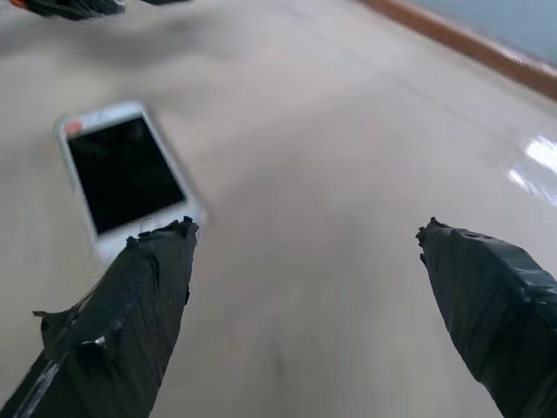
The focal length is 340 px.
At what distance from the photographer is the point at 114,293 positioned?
0.203 feet

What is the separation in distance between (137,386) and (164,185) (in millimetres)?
161

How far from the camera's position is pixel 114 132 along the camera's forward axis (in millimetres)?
236

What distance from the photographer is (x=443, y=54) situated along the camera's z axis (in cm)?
31.4

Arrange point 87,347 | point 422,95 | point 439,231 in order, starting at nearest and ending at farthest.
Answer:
point 87,347
point 439,231
point 422,95

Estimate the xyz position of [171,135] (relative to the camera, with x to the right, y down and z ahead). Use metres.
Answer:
(-0.071, -0.051, 0.236)

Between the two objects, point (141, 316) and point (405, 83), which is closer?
point (141, 316)

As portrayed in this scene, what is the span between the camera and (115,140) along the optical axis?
0.762 feet

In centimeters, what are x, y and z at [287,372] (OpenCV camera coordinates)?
(0.6, 6.7, 14.0)

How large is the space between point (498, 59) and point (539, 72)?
0.112 feet

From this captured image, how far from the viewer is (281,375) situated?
0.138 meters

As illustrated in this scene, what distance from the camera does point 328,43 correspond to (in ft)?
1.041

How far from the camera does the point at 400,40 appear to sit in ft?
1.062

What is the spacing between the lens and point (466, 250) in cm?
7.8

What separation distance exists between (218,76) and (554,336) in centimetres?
27.2

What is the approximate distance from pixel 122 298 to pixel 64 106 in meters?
0.244

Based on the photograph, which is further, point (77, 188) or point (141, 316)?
point (77, 188)

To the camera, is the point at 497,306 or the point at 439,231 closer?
the point at 497,306

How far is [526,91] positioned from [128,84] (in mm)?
330

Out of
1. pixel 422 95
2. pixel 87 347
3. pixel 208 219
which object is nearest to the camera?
pixel 87 347

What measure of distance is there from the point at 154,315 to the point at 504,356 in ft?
0.227

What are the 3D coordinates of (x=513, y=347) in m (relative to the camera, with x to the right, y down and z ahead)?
(0.045, 0.026, 0.063)

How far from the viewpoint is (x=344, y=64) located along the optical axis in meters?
0.299
